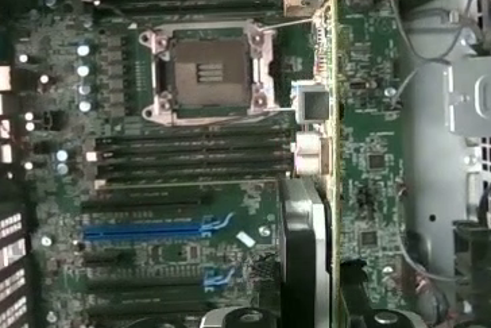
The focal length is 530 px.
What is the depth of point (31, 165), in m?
0.390
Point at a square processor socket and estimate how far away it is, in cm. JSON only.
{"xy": [209, 68], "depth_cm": 39.8}
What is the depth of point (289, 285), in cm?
13.4
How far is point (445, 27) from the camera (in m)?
0.420
